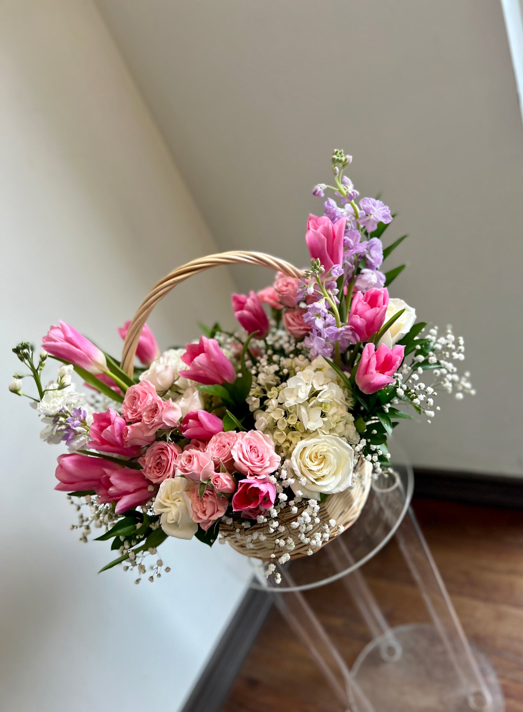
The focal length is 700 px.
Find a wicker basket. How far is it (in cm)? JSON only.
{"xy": [335, 503], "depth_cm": 68.7}
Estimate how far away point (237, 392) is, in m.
0.689
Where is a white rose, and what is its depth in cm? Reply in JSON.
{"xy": [322, 465], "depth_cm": 61.8}
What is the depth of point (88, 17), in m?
0.924
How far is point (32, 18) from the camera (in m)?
0.844
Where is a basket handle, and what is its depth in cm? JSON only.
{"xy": [184, 275], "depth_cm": 67.1}
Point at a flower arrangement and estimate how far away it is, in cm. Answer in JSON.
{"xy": [251, 403], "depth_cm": 68.1}
